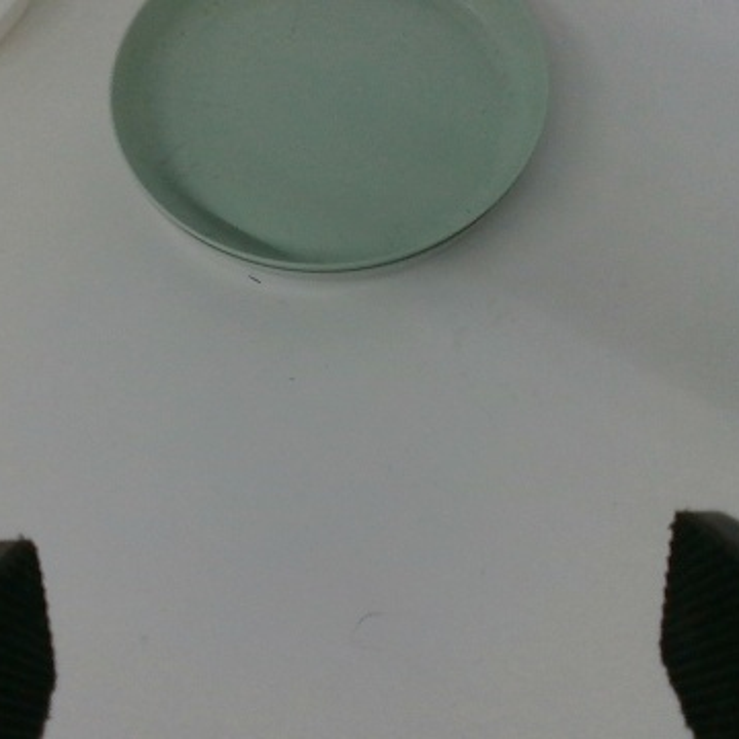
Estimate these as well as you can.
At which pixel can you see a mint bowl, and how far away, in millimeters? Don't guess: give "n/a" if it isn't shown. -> <333, 124>, 410 mm
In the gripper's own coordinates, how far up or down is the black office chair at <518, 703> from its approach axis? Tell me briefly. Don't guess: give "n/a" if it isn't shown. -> n/a
